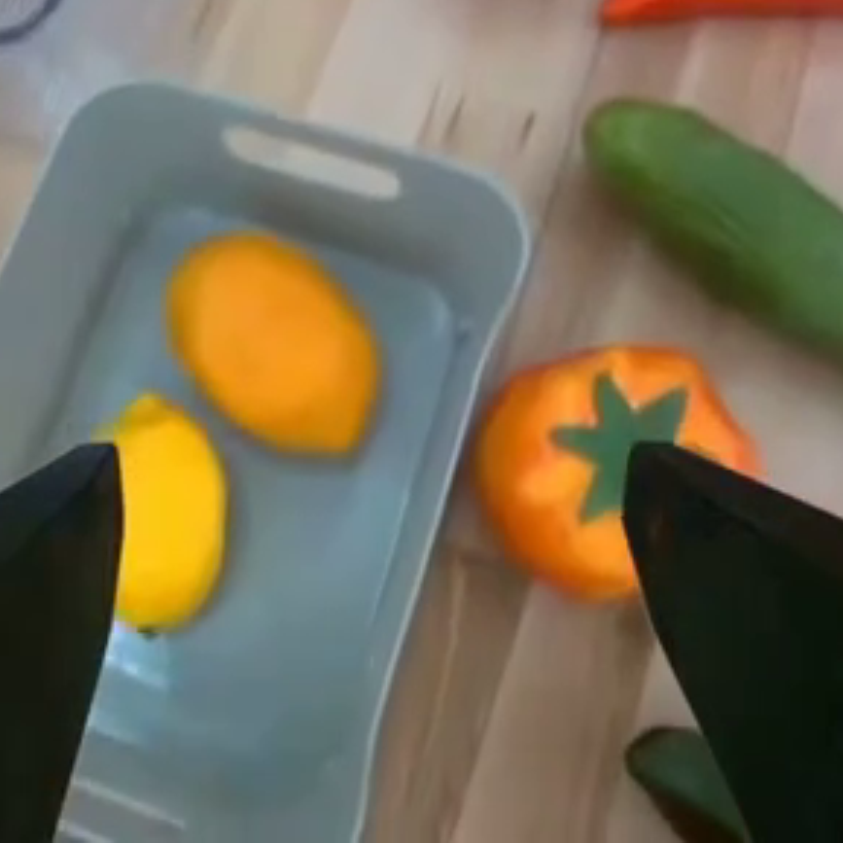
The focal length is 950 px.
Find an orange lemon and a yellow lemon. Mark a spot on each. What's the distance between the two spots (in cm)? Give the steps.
Orange lemon: pixel (275, 339), depth ≈ 27.9 cm
Yellow lemon: pixel (161, 509), depth ≈ 27.6 cm
Difference in the image plane ≈ 5.9 cm
Depth difference = 27.9 - 27.6 = 0.3 cm
Distance = √(difference in the image plane² + depth difference²) = √(5.9² + 0.3²) = 5.9 cm
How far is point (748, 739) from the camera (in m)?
0.083
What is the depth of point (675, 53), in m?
0.364
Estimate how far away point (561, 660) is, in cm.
30.5
